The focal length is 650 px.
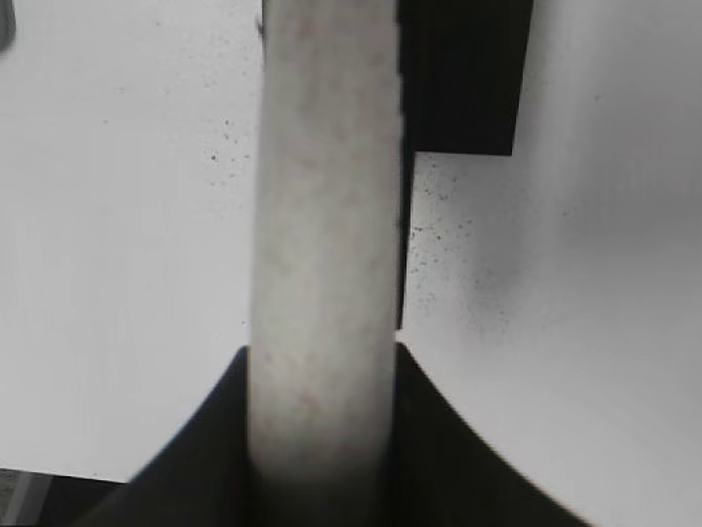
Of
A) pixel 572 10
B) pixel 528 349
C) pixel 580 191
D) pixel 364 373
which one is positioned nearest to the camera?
pixel 364 373

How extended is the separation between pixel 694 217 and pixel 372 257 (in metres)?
0.174

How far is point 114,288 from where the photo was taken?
25.2 cm

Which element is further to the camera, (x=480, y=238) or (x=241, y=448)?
(x=480, y=238)

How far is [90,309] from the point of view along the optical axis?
257 mm

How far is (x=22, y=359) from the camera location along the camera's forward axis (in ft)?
0.893

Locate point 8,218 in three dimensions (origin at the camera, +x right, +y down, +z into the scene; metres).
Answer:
(-0.128, -0.017, 0.244)

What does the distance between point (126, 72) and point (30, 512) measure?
509 millimetres

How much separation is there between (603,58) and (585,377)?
0.114 metres

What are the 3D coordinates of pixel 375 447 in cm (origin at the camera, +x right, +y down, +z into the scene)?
(0.3, 2.3, 8.4)

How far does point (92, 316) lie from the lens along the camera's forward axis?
0.259 metres

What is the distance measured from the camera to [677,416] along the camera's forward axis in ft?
0.812

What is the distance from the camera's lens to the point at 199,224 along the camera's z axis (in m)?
0.236

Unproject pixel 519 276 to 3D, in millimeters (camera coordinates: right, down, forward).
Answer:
(58, 4, 230)

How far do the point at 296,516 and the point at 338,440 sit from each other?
0.011m

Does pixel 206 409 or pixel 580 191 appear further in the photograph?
pixel 580 191

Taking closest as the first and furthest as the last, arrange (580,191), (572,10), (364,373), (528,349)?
(364,373)
(572,10)
(580,191)
(528,349)

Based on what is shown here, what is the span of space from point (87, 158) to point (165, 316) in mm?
66

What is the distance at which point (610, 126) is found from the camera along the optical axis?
205 mm

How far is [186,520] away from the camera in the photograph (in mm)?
68

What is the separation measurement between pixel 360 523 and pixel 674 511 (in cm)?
23.3

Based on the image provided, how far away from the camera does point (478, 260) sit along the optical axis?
0.229m

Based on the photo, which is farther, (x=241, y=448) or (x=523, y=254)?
(x=523, y=254)
